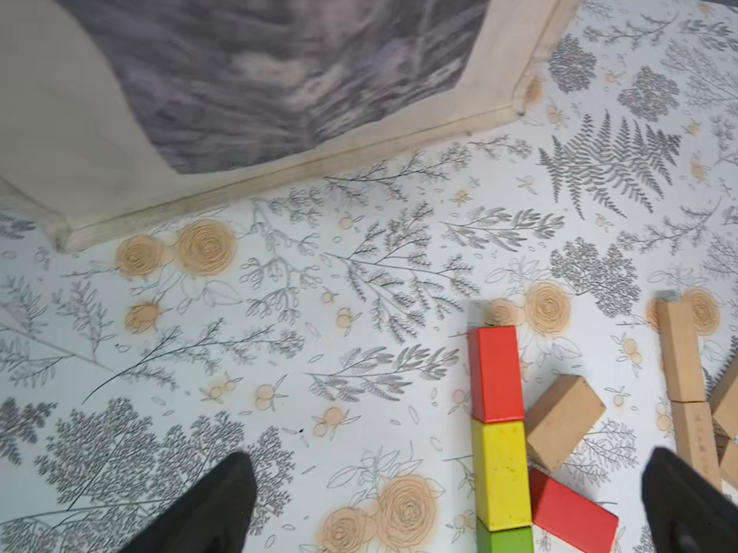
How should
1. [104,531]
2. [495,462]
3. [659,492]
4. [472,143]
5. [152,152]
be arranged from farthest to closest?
[472,143], [104,531], [495,462], [152,152], [659,492]

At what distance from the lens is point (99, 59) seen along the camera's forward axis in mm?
159

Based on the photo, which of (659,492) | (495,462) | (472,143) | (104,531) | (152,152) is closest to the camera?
(659,492)

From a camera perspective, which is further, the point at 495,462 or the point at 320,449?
the point at 320,449

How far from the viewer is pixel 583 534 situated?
25.5 centimetres

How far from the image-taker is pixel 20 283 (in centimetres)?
30.2

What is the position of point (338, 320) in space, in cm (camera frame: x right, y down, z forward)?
(-1.8, 2.9, 30.2)

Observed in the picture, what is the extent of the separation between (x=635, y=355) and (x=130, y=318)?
37.6cm

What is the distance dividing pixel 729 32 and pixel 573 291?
35.7 centimetres

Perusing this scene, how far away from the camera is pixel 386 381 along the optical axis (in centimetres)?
29.6

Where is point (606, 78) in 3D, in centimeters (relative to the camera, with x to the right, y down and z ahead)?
(23.3, -18.2, 34.5)

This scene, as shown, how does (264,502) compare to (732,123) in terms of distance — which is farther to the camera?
(732,123)

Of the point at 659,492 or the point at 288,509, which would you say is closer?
the point at 659,492

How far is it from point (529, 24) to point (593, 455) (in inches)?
11.60

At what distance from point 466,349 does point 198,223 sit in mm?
213

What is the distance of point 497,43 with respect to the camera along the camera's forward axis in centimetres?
23.2

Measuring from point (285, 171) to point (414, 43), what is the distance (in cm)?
15.9

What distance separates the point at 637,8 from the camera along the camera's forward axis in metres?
0.360

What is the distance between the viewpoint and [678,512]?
0.070 metres

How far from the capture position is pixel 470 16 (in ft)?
0.540

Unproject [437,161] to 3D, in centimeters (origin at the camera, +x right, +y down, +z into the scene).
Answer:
(5.9, -9.1, 32.4)

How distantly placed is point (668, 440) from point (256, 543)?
310 millimetres

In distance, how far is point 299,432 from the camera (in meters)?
0.290
